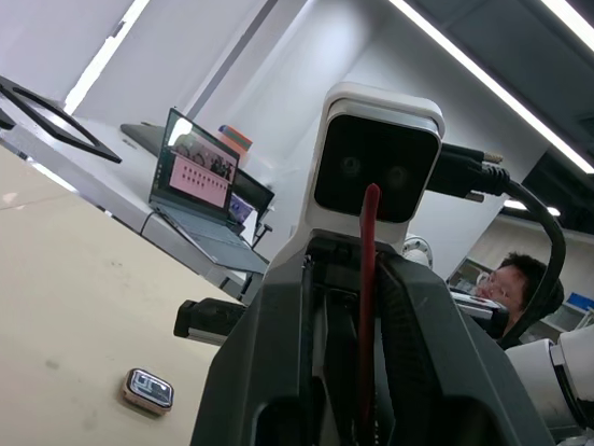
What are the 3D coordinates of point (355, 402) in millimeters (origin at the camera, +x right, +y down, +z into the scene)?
(12, 36, 84)

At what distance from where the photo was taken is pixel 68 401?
0.928 ft

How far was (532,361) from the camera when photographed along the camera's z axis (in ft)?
0.98

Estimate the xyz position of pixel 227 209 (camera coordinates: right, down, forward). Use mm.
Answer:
(-195, -37, 1215)

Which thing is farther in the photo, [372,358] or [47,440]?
[47,440]

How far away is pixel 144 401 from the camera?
31.6 centimetres

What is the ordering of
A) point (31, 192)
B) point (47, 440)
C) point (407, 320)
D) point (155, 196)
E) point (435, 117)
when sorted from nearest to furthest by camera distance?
point (407, 320) → point (435, 117) → point (47, 440) → point (31, 192) → point (155, 196)

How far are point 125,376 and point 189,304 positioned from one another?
22.2cm

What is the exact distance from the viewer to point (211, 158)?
115.9 cm

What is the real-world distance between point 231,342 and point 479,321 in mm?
116

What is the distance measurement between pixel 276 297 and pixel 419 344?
2.5 centimetres

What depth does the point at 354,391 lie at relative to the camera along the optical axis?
0.282 feet

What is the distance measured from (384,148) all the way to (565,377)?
238 millimetres

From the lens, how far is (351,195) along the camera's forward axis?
15.4 centimetres

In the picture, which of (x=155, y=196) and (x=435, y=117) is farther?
(x=155, y=196)

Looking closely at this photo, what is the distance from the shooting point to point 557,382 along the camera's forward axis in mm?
277

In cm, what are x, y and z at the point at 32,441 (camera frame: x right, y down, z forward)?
(-14.8, 12.2, 24.1)

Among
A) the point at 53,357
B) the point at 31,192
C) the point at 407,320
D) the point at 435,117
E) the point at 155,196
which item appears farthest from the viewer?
the point at 155,196

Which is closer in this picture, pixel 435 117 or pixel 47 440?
pixel 435 117

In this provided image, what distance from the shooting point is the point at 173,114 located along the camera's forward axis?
1042mm

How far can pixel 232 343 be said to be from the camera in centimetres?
6.9

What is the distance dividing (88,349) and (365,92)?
31.2cm
